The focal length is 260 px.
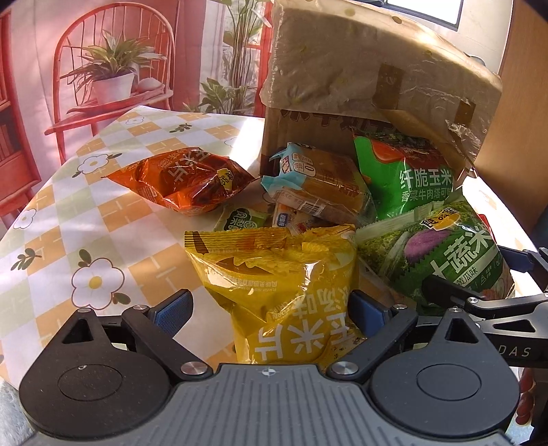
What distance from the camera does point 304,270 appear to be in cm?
12.9

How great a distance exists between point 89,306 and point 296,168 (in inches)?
8.17

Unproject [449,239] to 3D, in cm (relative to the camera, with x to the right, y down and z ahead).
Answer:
(13.3, 0.5, 15.5)

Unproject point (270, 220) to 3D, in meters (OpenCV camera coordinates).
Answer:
(0.001, -0.012, 0.245)

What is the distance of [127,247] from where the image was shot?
219 mm

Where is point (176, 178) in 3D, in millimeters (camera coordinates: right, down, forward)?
(-83, -49, 217)

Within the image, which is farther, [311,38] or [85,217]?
[85,217]

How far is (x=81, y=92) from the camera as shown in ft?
1.677

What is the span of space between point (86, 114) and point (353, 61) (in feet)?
2.474

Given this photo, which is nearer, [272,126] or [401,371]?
[401,371]

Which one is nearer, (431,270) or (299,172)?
(431,270)

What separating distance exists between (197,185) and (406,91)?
0.773ft

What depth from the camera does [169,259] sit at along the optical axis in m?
0.217

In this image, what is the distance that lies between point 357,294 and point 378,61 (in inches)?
8.84

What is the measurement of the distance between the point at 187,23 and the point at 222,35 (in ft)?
0.504

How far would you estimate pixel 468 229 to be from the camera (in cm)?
15.2

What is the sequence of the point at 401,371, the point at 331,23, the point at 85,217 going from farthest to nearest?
1. the point at 85,217
2. the point at 331,23
3. the point at 401,371

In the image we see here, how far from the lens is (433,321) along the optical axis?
0.275 ft

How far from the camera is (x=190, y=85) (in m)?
0.775

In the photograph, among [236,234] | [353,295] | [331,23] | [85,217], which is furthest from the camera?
[85,217]

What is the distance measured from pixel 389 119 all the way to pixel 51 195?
1.415 ft

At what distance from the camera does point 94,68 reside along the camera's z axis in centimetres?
49.2

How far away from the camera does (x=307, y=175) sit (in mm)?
199
